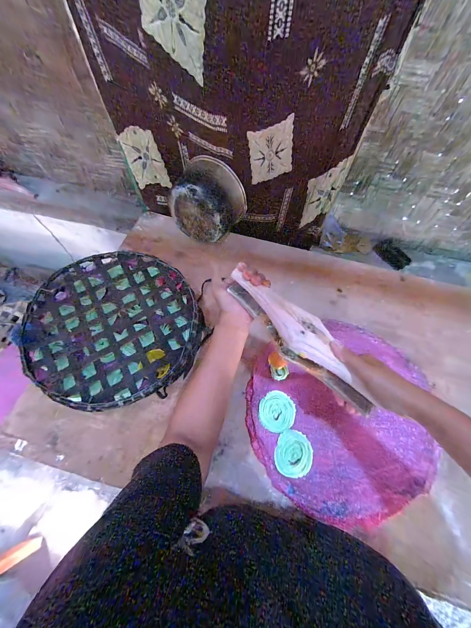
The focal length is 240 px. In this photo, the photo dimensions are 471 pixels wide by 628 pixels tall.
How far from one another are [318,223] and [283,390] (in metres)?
0.435

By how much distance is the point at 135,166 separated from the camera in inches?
24.33

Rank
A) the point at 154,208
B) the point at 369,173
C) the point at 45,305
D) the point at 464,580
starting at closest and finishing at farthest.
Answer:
the point at 464,580 < the point at 45,305 < the point at 369,173 < the point at 154,208

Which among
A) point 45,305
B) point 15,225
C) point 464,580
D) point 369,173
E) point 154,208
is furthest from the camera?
point 15,225

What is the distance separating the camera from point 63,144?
31.89 inches

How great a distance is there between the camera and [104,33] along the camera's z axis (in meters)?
0.420

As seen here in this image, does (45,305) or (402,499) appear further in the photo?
(45,305)

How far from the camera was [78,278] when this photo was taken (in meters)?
0.573

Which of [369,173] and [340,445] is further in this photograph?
[369,173]

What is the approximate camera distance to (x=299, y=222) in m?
0.640

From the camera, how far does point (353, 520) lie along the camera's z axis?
16.34 inches

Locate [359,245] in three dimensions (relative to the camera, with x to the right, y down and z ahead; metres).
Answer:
(0.419, -0.230, 0.815)

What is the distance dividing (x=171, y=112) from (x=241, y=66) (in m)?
0.179

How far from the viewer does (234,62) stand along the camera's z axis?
42.0 centimetres

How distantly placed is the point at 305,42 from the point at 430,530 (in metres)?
0.819

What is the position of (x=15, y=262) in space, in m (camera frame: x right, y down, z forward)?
(-1.149, -0.266, 1.265)

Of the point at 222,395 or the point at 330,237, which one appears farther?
the point at 330,237

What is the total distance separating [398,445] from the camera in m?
0.468

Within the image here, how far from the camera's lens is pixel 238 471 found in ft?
1.464

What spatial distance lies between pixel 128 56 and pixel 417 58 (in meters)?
0.535

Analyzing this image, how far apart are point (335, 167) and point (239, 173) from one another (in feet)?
0.722

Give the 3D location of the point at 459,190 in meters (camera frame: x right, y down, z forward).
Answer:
(0.578, -0.318, 0.625)

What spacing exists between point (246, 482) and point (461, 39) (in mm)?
860
